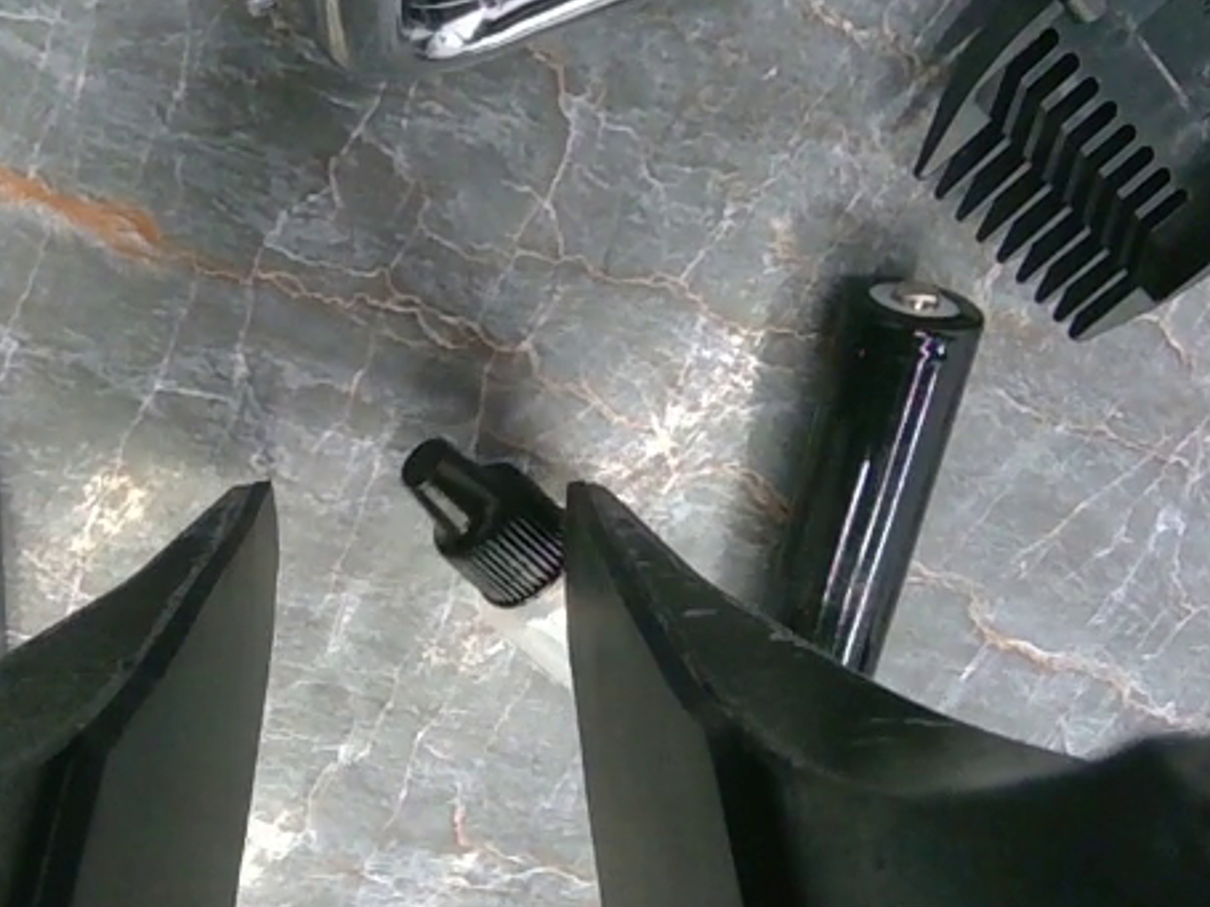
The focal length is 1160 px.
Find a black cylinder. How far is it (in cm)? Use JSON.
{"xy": [878, 464], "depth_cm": 15.7}
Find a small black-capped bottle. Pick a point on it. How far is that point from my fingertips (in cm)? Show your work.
Where the fingertips would meet: at (417, 517), depth ≈ 14.9 cm
Small black-capped bottle: at (485, 522), depth ≈ 15.6 cm
Forward = object depth − fingertip depth = 15.6 − 14.9 = 0.7 cm
Right of the fingertips ≈ 0.9 cm
Down from the fingertips ≈ 0.2 cm
Total distance = √(forward² + right² + down²) = √(0.7² + 0.9² + 0.2²) = 1.2 cm
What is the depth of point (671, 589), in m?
0.106
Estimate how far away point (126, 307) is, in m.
0.144
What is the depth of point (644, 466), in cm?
16.9
